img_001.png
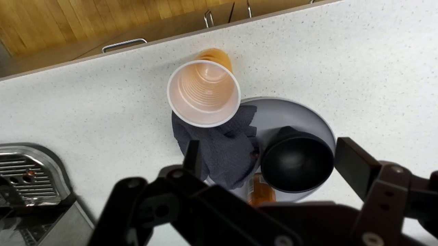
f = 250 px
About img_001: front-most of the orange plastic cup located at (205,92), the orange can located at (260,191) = The orange plastic cup.
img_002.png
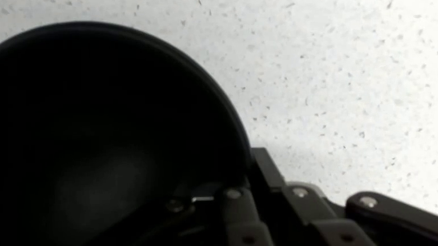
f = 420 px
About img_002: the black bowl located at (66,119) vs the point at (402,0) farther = The point at (402,0).
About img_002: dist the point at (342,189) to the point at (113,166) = 6 inches.
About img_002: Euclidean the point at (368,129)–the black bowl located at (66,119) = 7 inches.
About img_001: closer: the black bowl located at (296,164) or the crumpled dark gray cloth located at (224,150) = The crumpled dark gray cloth.
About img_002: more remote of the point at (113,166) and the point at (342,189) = The point at (342,189).
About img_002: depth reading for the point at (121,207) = 8 inches.
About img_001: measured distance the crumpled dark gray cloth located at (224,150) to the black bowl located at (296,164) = 6 inches.
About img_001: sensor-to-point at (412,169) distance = 19 inches.
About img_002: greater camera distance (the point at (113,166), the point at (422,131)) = The point at (422,131).
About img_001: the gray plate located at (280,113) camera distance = 18 inches.
